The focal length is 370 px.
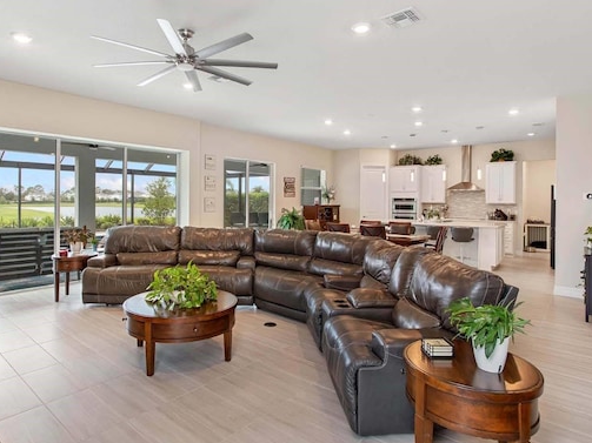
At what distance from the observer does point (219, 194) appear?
8.17 metres

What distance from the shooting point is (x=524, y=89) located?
221 inches

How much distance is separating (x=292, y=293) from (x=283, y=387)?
1.60 metres

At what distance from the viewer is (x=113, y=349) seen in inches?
135

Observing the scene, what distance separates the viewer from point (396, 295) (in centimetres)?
334

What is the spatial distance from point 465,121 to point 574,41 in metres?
3.82

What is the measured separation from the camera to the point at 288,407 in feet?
8.48

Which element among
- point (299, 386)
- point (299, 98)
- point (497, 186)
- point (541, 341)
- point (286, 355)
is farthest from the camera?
point (497, 186)

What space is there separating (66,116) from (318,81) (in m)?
3.91

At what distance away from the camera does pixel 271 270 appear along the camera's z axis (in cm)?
493

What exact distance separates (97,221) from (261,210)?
4.30 metres

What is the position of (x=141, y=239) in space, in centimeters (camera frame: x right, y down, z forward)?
(-232, 26, 544)

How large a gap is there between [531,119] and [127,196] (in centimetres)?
782

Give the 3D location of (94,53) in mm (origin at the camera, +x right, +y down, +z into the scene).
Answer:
(-2270, -1895, 3992)

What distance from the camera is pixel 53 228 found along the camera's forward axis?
5729 millimetres

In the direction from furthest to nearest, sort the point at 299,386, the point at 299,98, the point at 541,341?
the point at 299,98, the point at 541,341, the point at 299,386

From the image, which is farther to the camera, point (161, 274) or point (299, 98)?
point (299, 98)

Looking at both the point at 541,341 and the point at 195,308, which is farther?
the point at 541,341

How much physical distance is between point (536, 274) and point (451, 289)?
646 cm

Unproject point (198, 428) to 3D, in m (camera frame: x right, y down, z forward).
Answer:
(-0.61, 1.29, 2.30)

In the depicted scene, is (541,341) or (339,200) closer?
(541,341)

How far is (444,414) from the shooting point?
65.7 inches

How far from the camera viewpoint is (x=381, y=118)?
291 inches
